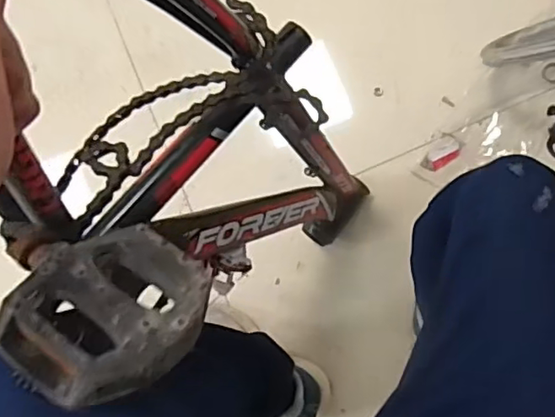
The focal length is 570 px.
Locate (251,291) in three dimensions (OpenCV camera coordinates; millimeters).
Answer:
(-37, 140, 998)

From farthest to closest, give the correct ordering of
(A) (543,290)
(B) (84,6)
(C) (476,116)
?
(B) (84,6), (C) (476,116), (A) (543,290)

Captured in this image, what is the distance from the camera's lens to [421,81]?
97.7cm

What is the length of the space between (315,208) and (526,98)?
0.43 meters

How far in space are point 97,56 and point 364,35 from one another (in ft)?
1.58

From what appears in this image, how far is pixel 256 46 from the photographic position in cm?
42.3

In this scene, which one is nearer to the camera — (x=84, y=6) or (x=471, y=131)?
(x=471, y=131)

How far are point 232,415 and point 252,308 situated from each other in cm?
45.9

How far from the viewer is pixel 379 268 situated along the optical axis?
3.214 feet

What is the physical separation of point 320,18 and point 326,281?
1.519 feet

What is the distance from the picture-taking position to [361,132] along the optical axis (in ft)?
3.24

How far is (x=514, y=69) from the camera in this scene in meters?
0.94

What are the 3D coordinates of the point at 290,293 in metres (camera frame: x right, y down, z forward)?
(0.028, 0.145, 1.001)

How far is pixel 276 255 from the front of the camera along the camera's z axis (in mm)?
999

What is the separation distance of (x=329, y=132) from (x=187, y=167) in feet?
1.68

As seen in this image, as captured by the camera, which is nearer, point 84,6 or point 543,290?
point 543,290

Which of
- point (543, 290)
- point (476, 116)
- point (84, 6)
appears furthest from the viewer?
point (84, 6)

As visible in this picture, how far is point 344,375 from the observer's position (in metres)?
0.98

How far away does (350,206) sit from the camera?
37.06 inches

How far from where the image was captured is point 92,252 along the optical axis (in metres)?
0.34

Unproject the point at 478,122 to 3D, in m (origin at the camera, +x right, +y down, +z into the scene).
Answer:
(0.345, -0.147, 0.937)

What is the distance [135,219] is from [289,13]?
629 mm

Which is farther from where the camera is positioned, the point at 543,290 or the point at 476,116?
the point at 476,116
